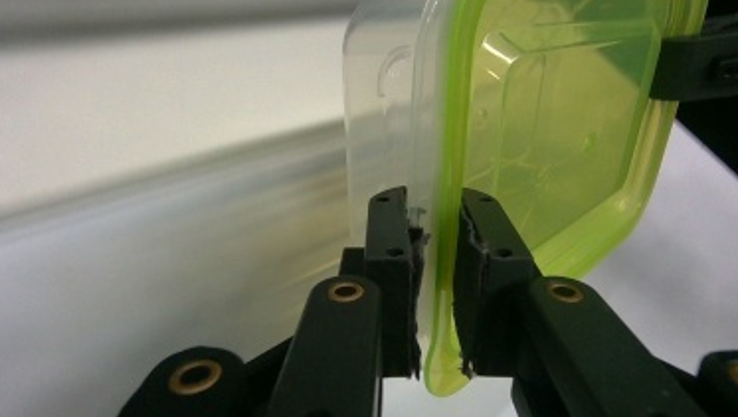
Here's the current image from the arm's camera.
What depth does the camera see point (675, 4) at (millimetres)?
That's 159mm.
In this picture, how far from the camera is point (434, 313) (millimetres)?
Its depth is about 97mm.
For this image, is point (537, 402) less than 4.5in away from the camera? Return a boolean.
True
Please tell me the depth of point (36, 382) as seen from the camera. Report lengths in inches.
That's 5.4in.
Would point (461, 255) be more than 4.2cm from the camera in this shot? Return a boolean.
True
